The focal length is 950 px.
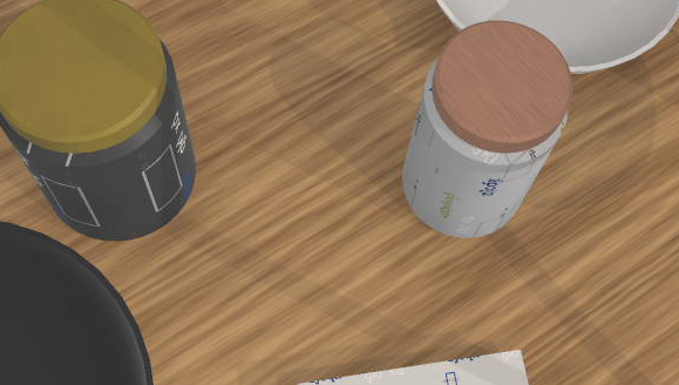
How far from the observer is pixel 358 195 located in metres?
0.549

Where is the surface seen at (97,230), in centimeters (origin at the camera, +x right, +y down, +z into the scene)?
(-12.8, 2.0, 51.1)

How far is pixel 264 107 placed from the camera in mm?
568

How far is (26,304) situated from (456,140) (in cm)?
23.7

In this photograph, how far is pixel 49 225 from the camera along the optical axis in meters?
0.534

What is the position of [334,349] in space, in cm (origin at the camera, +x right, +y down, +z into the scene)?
(-0.2, 8.4, 51.4)

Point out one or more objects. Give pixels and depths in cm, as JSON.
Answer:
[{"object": "jar", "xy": [484, 127], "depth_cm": 42.7}]

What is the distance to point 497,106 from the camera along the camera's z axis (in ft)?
1.416

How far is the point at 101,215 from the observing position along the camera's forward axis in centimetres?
48.9

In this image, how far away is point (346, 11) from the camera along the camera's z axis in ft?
1.958

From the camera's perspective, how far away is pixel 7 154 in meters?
0.549

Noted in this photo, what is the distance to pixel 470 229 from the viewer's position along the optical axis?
0.522 m
